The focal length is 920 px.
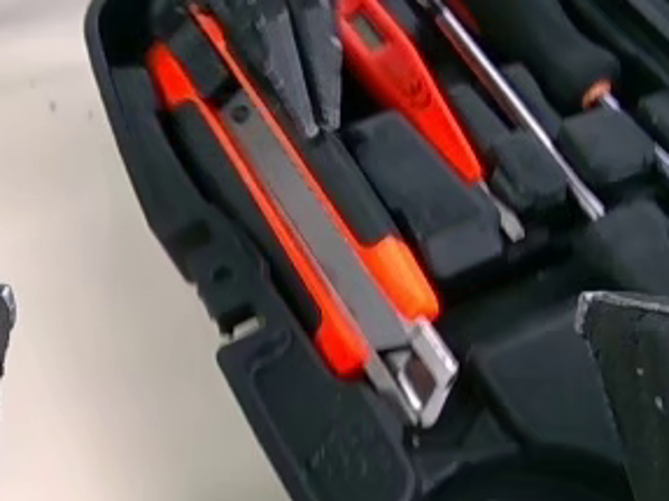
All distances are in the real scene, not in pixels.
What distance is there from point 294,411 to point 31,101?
155mm

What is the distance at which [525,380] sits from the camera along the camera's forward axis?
0.666 ft

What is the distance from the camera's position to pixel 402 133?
244 millimetres

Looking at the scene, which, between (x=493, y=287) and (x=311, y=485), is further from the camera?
(x=493, y=287)

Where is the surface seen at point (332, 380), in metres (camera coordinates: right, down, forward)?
(-0.001, 0.028, 0.201)

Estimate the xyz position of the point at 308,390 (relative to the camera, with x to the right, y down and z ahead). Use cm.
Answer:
(-0.6, 3.0, 19.9)

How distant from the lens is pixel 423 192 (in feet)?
0.759

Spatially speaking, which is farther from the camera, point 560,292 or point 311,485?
point 560,292

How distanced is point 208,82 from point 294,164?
3.8cm

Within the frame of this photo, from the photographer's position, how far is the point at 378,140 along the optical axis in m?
0.242

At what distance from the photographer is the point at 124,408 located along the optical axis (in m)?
0.227

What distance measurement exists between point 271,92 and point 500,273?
0.247ft

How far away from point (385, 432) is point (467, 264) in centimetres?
5.0

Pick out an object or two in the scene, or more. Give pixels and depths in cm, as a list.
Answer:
- utility knife [318,236]: 22.6 cm

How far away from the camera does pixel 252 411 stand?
0.639 ft

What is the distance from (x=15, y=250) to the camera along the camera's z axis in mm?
257

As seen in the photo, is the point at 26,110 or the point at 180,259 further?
the point at 26,110

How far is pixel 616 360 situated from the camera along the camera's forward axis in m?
0.100
